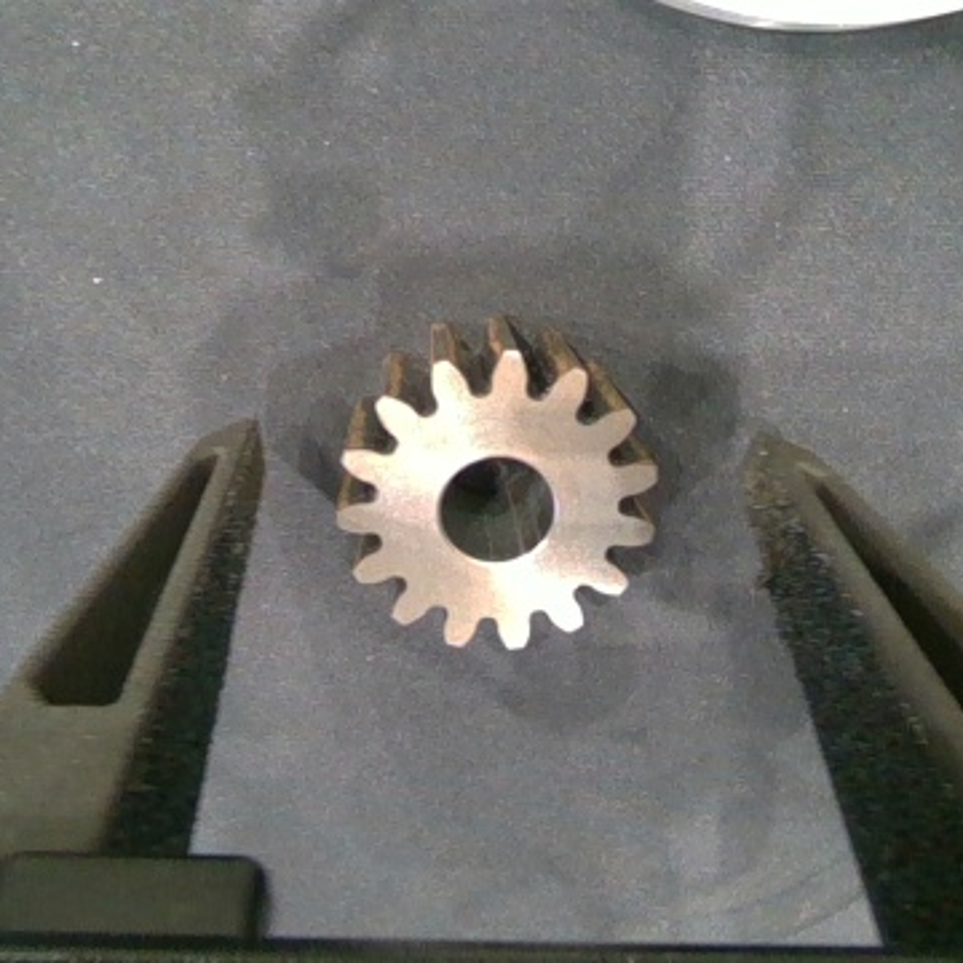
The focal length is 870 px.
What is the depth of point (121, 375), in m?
0.131
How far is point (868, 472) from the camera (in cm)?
14.1
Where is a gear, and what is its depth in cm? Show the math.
Location: (488, 429)
Endpoints: (347, 475), (646, 491)
Size in the image = √((646 - 347)² + (491 - 475)²) = 299 px
True size ≈ 3.8 cm
Distance = focal length · true size / size in the image = 870 · 3.8 / 299 = 11.1 cm
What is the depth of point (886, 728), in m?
0.082
